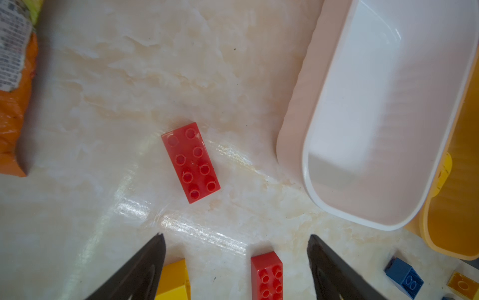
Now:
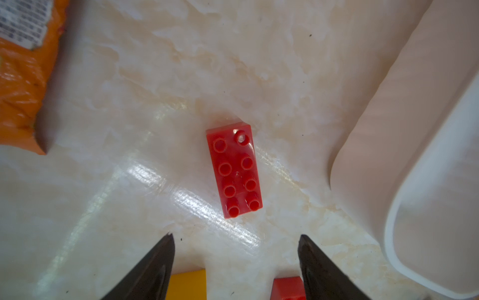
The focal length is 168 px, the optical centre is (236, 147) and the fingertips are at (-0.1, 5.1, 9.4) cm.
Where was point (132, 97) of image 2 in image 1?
[97, 117]
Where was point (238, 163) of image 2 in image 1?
[191, 153]
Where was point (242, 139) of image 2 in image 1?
[190, 133]
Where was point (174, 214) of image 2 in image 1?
[148, 211]
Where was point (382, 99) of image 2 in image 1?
[301, 85]
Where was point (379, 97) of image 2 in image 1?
[299, 84]
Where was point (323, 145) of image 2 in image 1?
[266, 131]
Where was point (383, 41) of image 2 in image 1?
[293, 44]
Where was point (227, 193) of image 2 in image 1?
[186, 179]
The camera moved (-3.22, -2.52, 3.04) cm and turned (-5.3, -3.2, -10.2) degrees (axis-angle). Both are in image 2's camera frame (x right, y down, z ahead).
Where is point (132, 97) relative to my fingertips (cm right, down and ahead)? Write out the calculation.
In image 1: (97, 117)
Lens distortion: small
Without the rotation = (97, 117) rotated by (5.3, 3.2, 10.2) degrees = (117, 79)
Parallax in y = 79 - 97 = -18 px
Pixels from centre = 79 - 147 = -68 px
Depth = (focal length * move down - pixels from centre * move ahead) / parallax = (168 * (-2.52) - (-68) * 3.04) / (-18) = (-423.36 - (-206.72)) / (-18) = -216.64 / (-18) = 12.0 cm
Right of the camera: about -7.4 cm
Down from the camera: about -3.3 cm
Offset = (right, down, depth) - fingertips = (-7.4, -3.3, 12.0) - (-0.1, 5.1, 9.4) = (-7.3, -8.4, 2.6) cm
Would the fingertips close on that exact spot? no
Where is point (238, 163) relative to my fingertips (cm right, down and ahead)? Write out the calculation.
In image 1: (191, 153)
Lens distortion: small
Without the rotation = (191, 153) rotated by (5.3, 3.2, 10.2) degrees = (202, 130)
Parallax in x = 202 - 238 = -36 px
Pixels from centre = 202 - 236 = -34 px
Depth = (focal length * move right - pixels from centre * move ahead) / parallax = (168 * (-3.22) - (-34) * 3.04) / (-36) = (-540.96 - (-103.36)) / (-36) = -437.6 / (-36) = 12.2 cm
Right of the camera = (x - centre x) * depth / focal length = (238 - 236) * 12.2 / 168 = 0.1 cm
Down from the camera = (y - centre y) * depth / focal length = (163 - 147) * 12.2 / 168 = 1.2 cm
Offset = (right, down, depth) - fingertips = (0.1, 1.2, 12.2) - (-0.1, 5.1, 9.4) = (0.2, -3.9, 2.8) cm
Would the fingertips close on that exact spot? no
